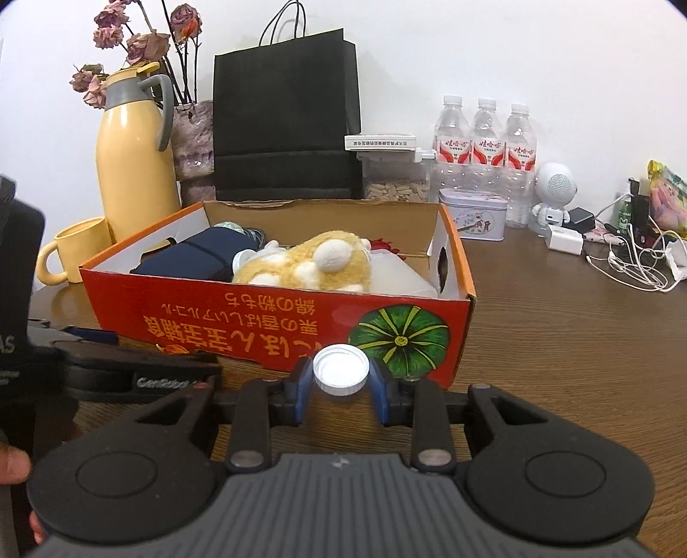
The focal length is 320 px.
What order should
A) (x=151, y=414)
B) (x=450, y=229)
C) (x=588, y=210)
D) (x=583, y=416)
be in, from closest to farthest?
(x=151, y=414)
(x=583, y=416)
(x=450, y=229)
(x=588, y=210)

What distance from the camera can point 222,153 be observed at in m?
0.51

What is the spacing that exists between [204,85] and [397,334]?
67.9cm

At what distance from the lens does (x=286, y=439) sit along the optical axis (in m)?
0.17

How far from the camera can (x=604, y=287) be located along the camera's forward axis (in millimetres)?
312

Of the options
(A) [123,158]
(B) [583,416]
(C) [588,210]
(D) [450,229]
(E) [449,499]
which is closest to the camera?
(E) [449,499]

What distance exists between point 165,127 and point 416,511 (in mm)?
516

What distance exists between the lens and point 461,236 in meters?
0.46

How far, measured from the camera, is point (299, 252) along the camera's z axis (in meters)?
0.22

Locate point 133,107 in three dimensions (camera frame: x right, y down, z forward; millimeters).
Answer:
(-324, -278, 360)

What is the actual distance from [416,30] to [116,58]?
77.1 centimetres

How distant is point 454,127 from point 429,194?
5.10 inches

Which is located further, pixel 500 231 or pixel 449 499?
pixel 500 231

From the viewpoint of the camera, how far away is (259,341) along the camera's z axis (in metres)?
0.21

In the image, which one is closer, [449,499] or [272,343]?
[449,499]

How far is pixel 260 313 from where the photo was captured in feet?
0.63

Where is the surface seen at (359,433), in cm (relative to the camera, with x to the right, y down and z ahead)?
(1.0, 8.4, 17.1)

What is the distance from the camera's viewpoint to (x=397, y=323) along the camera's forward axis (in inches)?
6.91

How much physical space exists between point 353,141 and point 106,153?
38.3 cm

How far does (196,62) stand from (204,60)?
2.9 cm

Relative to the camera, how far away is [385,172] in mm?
458

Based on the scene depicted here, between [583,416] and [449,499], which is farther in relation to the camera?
[583,416]

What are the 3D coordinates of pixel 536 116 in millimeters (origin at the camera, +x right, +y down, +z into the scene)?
(358, -314, 451)
